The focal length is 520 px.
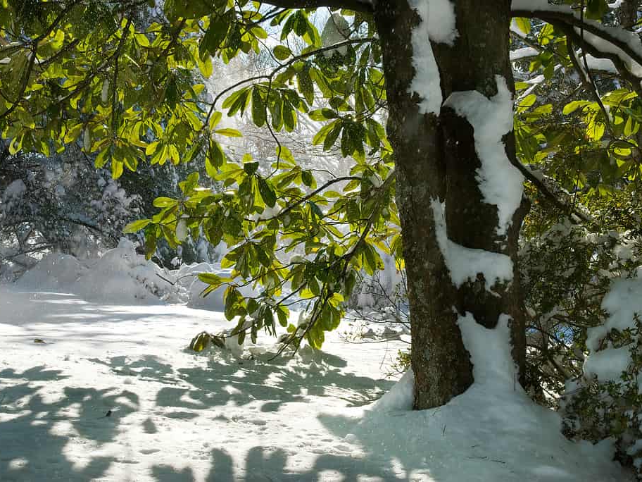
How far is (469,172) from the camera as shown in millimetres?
2148

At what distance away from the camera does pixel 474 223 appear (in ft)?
7.00

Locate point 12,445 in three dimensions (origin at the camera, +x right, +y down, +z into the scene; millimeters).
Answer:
(-1064, 705, 1774)

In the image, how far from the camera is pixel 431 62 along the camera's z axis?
216cm

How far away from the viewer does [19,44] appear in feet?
8.97

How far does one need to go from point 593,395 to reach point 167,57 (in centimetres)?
317

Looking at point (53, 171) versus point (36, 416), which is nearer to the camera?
point (36, 416)

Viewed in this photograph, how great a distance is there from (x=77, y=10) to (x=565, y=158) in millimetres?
2649

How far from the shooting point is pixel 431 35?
2.22m

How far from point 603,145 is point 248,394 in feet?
7.95

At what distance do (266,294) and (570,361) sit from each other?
1.71 meters

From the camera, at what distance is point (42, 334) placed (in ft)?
13.4

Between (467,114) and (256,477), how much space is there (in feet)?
5.06

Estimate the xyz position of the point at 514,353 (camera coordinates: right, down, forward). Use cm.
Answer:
(76, 44, 209)

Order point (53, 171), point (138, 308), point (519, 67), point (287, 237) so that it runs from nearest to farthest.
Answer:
point (287, 237) → point (138, 308) → point (519, 67) → point (53, 171)

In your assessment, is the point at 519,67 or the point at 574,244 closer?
the point at 574,244

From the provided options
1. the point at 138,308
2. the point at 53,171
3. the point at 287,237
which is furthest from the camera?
the point at 53,171

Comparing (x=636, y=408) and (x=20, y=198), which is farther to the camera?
(x=20, y=198)

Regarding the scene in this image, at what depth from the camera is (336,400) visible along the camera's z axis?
3.03m

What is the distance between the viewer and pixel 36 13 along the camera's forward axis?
2.54m

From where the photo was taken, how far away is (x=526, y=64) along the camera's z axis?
32.6 ft

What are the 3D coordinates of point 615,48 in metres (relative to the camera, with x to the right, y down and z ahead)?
(1.40, -0.91, 2.54)

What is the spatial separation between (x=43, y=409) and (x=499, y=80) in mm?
2409
